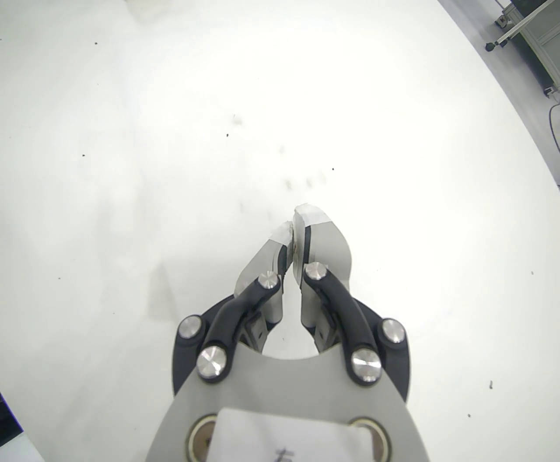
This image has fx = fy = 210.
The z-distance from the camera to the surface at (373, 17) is 0.225 m.
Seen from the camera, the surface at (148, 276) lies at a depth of 0.136 m.
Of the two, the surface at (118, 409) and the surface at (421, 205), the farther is the surface at (421, 205).
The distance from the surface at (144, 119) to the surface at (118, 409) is 0.201 m.
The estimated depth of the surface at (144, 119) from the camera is 0.152 m.
